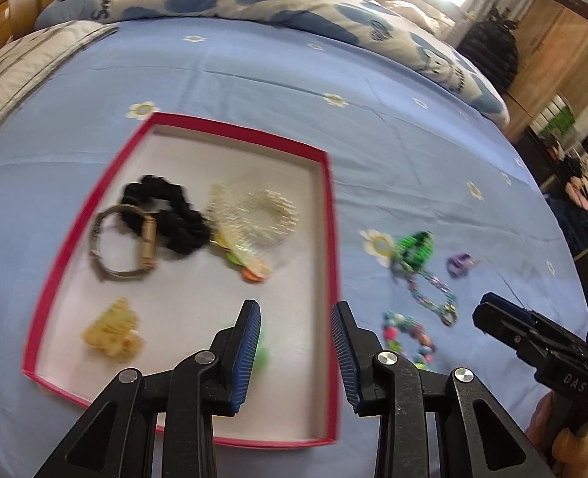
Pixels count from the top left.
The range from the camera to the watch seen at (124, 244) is 18.3 centimetres.
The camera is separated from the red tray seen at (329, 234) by 23.3 centimetres.
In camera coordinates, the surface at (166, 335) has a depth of 16.0 centimetres.
